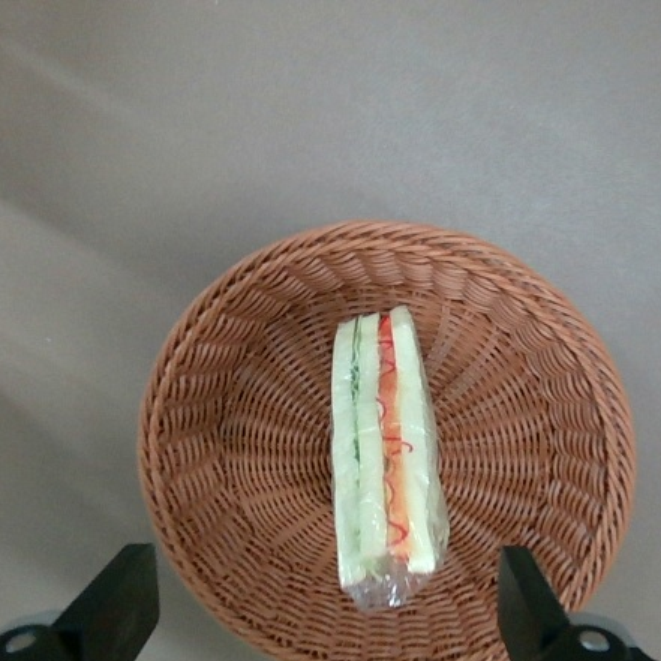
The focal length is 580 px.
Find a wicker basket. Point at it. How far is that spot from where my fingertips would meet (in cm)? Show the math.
Where the fingertips would meet: pixel (332, 553), depth: about 16.3 cm
Wicker basket: pixel (230, 450), depth: about 39.1 cm
Ahead = object depth - fingertip depth = 39.1 - 16.3 = 22.8 cm
Right of the fingertips: about -8.6 cm
Down from the fingertips: about 0.3 cm
Distance = sqrt(ahead^2 + right^2 + down^2) = sqrt(22.8^2 + (-8.6)^2 + 0.3^2) = 24.4 cm
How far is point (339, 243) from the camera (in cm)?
30.8
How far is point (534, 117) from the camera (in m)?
0.339
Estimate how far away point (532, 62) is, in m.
0.332
